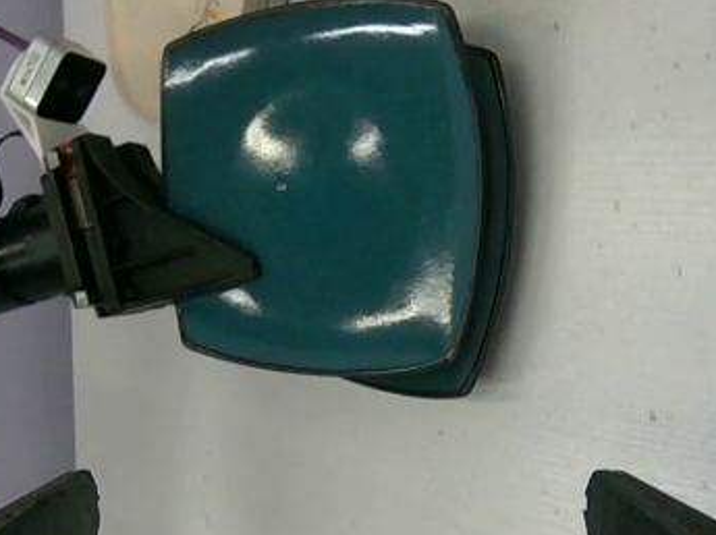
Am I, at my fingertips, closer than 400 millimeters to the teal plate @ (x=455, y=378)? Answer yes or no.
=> Yes
